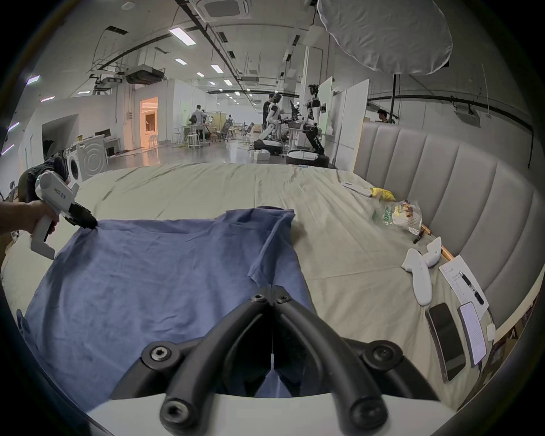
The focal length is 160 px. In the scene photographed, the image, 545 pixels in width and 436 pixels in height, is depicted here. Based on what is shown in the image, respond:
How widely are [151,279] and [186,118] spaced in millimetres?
7776

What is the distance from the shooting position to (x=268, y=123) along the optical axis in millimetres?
3460

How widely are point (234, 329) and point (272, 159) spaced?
3633mm

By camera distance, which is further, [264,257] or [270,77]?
[270,77]

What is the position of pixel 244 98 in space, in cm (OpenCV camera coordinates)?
(-117.5, -497.6, 542.7)

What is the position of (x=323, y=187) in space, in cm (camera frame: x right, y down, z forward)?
(20.6, -12.5, 62.5)

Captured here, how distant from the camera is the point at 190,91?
5034mm

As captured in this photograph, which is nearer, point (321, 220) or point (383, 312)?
point (383, 312)

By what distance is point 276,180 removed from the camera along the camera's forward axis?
638mm

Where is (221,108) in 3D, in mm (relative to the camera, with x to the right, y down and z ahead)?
(-2165, -4681, 5589)

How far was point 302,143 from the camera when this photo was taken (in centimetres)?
441.9

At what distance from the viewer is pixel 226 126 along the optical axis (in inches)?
217.72

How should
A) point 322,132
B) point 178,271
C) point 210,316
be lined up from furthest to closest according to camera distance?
point 322,132 → point 178,271 → point 210,316

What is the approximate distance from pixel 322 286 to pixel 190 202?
15.83 inches

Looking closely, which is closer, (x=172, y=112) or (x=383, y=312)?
(x=383, y=312)

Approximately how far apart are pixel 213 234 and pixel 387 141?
0.838 m

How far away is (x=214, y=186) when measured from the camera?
54.2 centimetres

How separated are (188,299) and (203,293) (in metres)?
0.024

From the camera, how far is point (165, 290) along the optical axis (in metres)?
0.193

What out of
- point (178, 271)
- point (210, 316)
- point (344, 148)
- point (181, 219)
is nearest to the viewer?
point (210, 316)

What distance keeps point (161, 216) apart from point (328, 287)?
0.409 metres

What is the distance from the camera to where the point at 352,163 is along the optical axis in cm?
92.5

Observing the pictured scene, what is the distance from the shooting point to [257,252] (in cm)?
28.1
